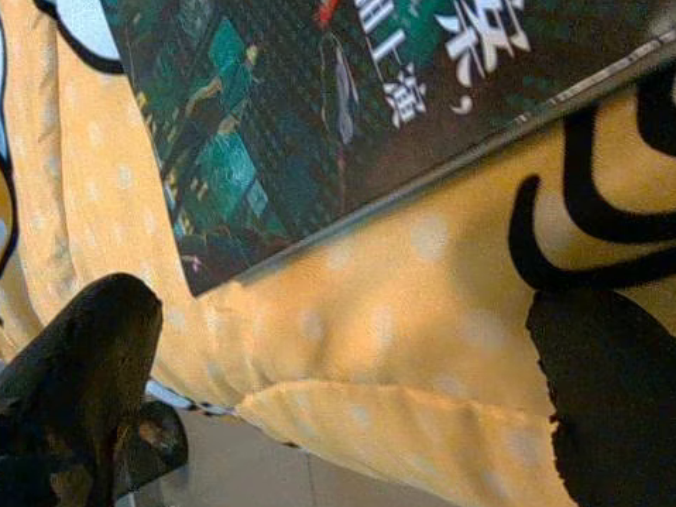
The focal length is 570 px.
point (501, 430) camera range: 0.137 m.
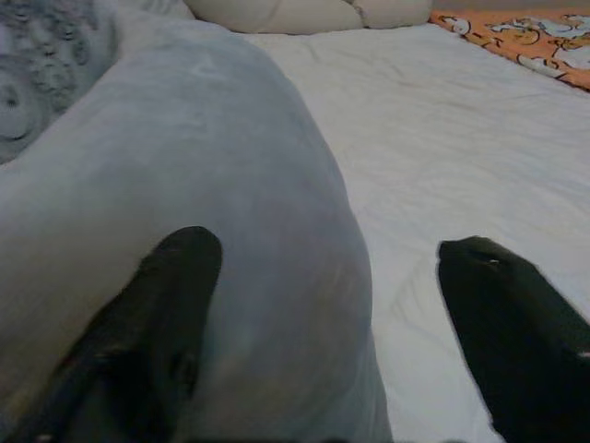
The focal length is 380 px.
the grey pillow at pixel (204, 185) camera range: 0.132 m.
